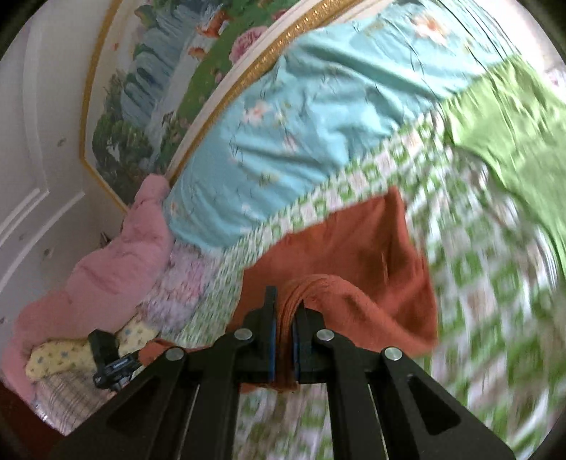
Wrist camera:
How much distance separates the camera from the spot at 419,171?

39.1 cm

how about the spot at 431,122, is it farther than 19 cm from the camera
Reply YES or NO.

YES

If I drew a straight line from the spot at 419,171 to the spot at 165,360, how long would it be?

49.6 cm

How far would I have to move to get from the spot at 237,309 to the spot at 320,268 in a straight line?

28.2 cm

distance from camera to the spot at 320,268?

46.8 cm

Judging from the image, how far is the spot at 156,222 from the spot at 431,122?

113.5 cm

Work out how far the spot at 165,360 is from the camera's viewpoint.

5.8 cm

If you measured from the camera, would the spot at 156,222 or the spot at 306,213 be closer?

the spot at 306,213

